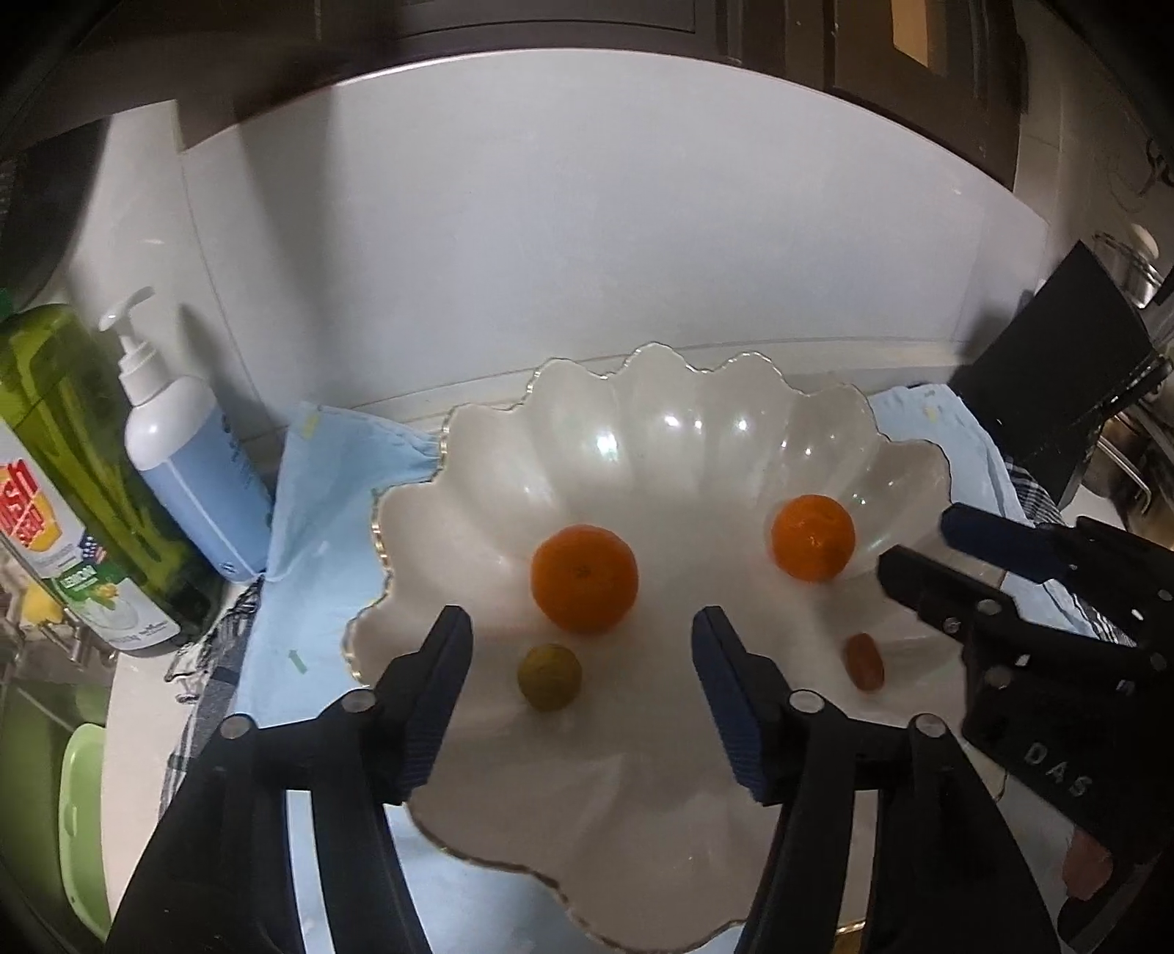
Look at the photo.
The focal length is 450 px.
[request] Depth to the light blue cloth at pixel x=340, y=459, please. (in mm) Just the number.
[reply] 229
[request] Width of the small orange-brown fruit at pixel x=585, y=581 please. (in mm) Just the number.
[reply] 45
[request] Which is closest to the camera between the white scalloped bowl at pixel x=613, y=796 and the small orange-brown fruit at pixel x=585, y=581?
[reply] white scalloped bowl
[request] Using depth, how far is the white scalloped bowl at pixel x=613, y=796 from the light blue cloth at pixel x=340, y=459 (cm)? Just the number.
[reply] 21.8
